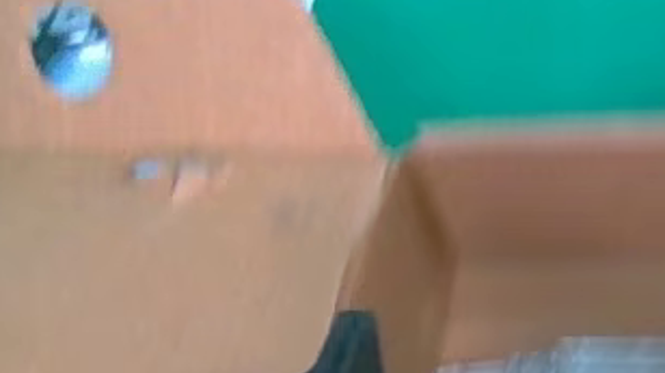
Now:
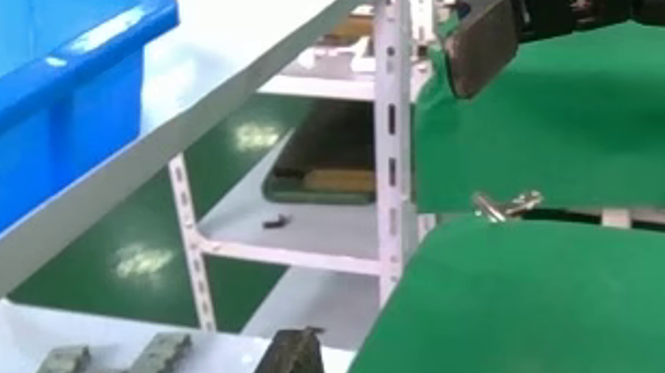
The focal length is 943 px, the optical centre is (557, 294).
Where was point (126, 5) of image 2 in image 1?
out of view
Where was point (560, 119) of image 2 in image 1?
out of view
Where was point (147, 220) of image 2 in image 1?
out of view
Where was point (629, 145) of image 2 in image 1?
out of view
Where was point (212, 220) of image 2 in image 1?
out of view
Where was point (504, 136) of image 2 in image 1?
out of view
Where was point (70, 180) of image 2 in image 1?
out of view
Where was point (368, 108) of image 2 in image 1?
out of view
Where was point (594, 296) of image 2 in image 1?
out of view
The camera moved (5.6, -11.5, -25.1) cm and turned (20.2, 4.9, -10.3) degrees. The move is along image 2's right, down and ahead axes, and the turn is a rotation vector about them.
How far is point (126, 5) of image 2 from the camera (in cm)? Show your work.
Same point in image 1: out of view, so can't triangulate
Depth by eye ≈ 40.1 cm
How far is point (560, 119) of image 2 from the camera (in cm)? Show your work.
Same point in image 1: out of view, so can't triangulate
Depth by eye ≈ 139.9 cm
